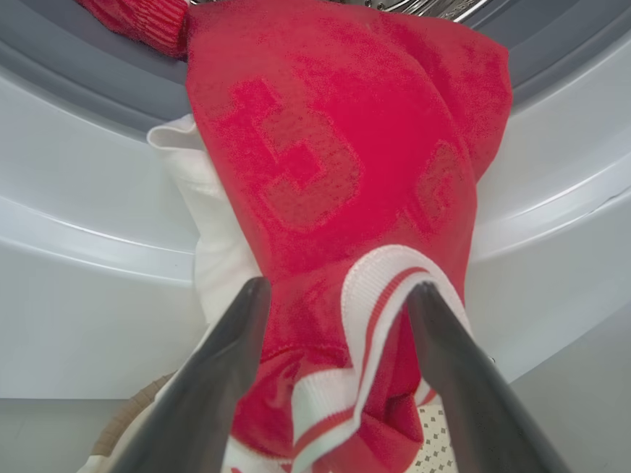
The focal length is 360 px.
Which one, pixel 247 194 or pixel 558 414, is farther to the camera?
pixel 558 414

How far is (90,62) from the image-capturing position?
0.503ft

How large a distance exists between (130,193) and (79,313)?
0.298 feet

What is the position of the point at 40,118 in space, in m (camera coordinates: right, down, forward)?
(-0.107, -0.046, 0.138)

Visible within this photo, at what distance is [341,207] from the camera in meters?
0.125

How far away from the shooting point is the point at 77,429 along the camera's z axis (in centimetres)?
33.5

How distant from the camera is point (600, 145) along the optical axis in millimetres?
149

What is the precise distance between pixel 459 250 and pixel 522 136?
0.062 meters

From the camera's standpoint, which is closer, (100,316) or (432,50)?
(432,50)

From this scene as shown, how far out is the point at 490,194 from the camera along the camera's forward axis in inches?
6.75

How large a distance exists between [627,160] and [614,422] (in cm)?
41.8

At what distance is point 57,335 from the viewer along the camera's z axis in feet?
0.735

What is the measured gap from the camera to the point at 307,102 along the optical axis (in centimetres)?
13.5

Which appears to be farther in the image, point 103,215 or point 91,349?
point 91,349

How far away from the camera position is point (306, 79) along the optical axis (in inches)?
5.43

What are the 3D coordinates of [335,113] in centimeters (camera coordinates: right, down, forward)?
(0.7, -4.7, 13.3)

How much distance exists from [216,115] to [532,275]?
19.3cm

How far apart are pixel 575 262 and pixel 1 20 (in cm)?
29.7

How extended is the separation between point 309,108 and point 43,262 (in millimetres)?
148

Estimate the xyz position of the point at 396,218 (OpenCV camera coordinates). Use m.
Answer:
(0.030, -0.007, 0.129)

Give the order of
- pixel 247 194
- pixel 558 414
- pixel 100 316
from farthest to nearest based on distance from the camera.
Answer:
pixel 558 414 → pixel 100 316 → pixel 247 194

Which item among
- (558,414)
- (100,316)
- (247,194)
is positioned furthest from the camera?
(558,414)

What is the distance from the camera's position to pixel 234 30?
0.159 meters
